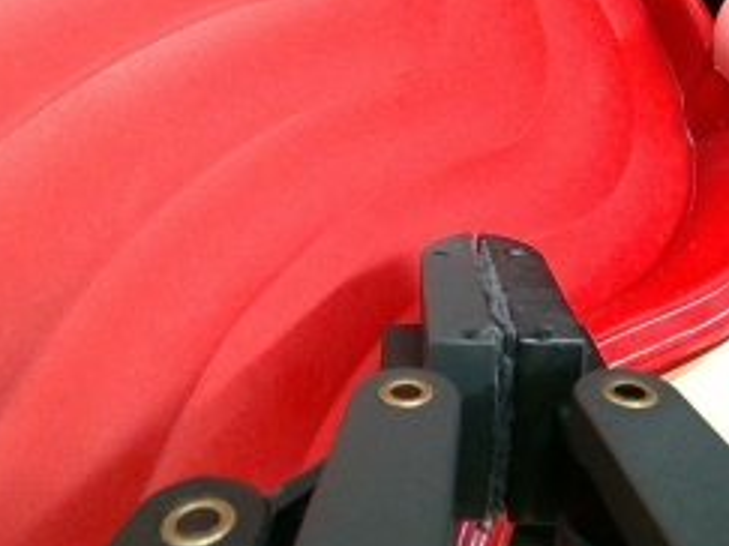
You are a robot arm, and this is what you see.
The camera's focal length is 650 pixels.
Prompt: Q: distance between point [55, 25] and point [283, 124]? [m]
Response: Roughly 0.035 m.

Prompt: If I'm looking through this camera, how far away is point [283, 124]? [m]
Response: Roughly 0.109 m.

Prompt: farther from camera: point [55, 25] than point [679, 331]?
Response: No.

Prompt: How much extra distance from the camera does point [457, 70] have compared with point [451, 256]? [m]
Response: Roughly 0.032 m.

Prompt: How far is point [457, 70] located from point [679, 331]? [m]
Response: Roughly 0.067 m.

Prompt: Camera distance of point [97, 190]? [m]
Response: Roughly 0.092 m.

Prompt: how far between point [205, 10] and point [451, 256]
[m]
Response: Roughly 0.055 m.

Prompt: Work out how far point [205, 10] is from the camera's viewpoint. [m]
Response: Roughly 0.105 m.

